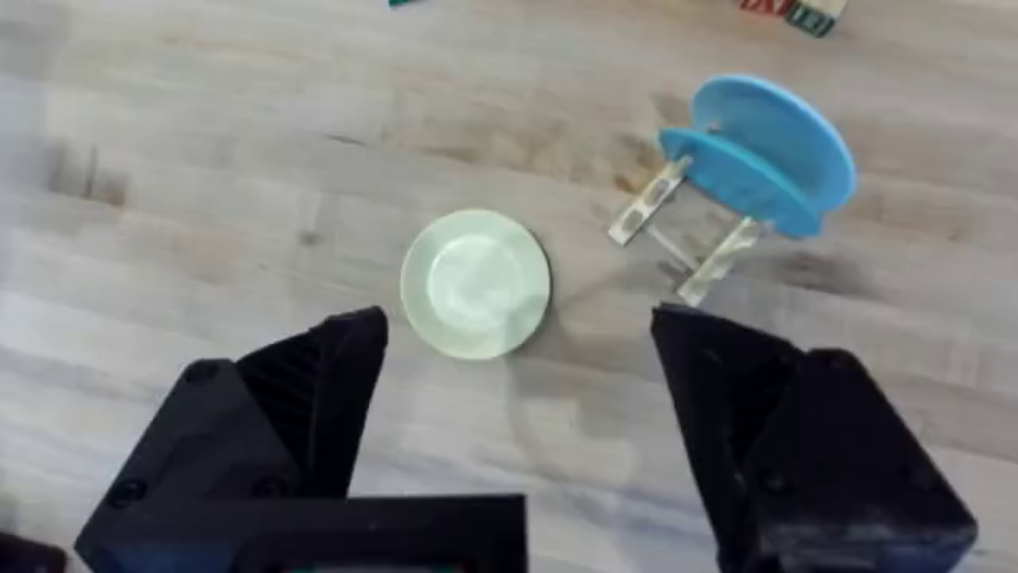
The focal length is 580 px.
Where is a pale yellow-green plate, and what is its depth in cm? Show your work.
Position in the image: (474, 280)
Endpoints: (401, 284), (549, 284)
Size in pixels = 549 - 401 = 148 px
True size: about 11.4 cm
Distance from the camera = focal length * true size / size in pixels = 580 * 11.4 / 148 = 44.7 cm
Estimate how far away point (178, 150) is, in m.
0.48
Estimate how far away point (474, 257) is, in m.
0.45
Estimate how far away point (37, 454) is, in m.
0.48
